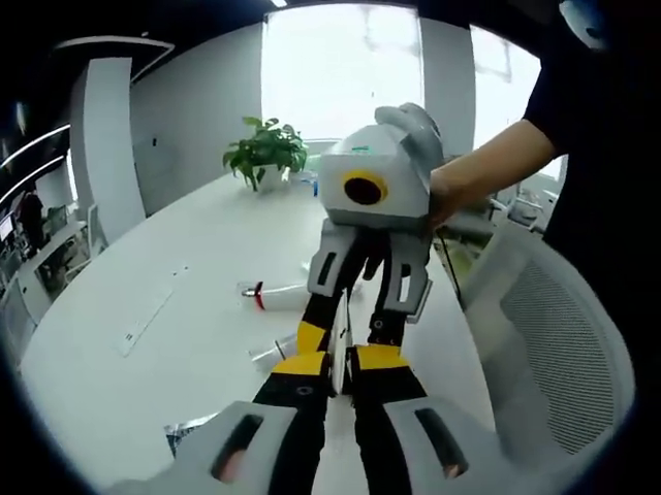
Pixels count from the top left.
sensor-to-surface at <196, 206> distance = 32 inches.
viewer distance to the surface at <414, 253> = 6 inches.
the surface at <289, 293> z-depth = 13 inches.
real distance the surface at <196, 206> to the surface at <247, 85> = 79 inches.
